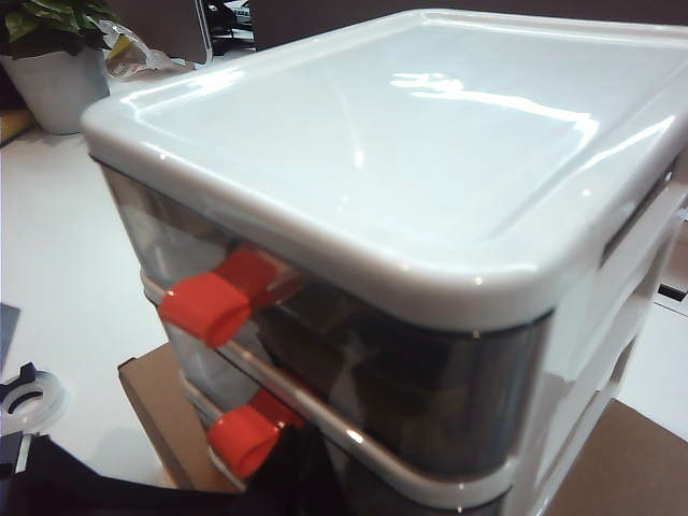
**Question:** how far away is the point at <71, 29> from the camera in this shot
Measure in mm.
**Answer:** approximately 695 millimeters

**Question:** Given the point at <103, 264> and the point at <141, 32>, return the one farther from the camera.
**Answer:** the point at <141, 32>

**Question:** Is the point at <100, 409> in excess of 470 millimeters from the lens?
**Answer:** no

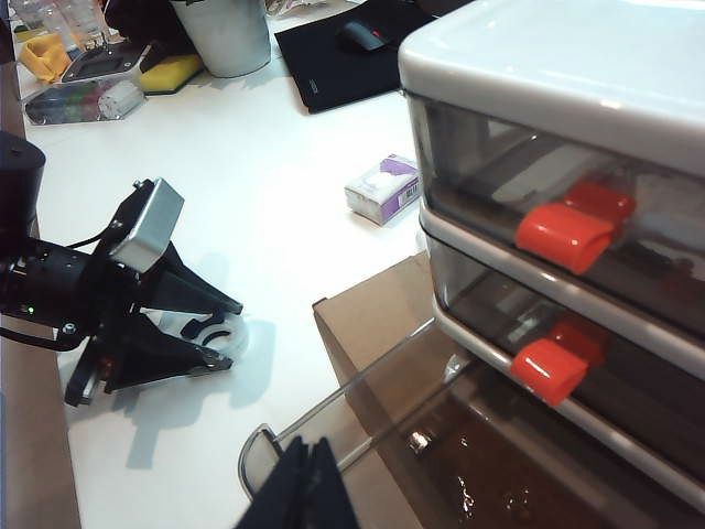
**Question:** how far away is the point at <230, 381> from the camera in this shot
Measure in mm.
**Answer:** approximately 379 millimeters

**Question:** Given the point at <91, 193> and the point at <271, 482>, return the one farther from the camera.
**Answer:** the point at <91, 193>

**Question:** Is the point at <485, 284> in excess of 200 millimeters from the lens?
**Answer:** no

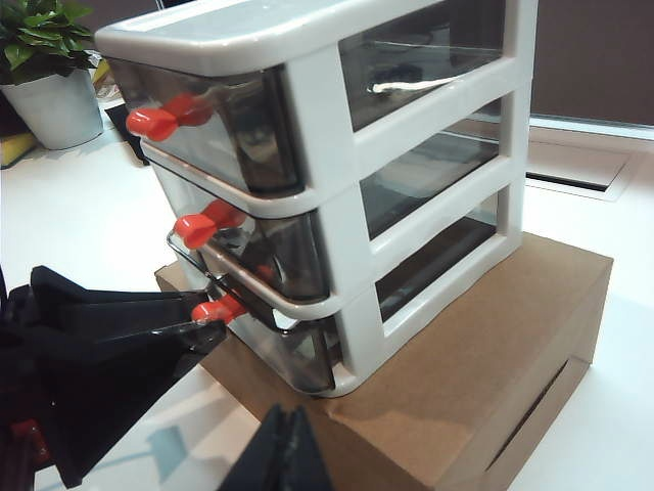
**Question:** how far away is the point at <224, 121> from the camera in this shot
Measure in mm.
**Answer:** approximately 149 millimeters

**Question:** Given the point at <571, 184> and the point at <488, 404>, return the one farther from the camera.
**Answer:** the point at <571, 184>

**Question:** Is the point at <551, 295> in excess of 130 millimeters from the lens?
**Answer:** yes

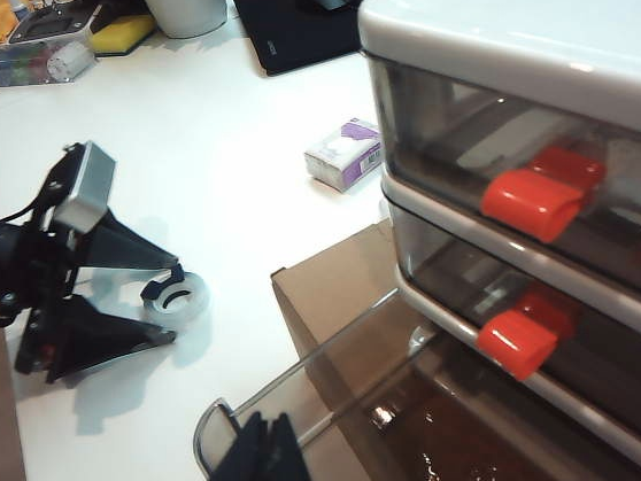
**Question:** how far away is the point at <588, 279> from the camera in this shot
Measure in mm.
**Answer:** approximately 121 millimeters

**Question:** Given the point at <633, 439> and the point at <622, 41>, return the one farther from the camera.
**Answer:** the point at <633, 439>

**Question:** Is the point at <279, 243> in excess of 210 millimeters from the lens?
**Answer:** yes

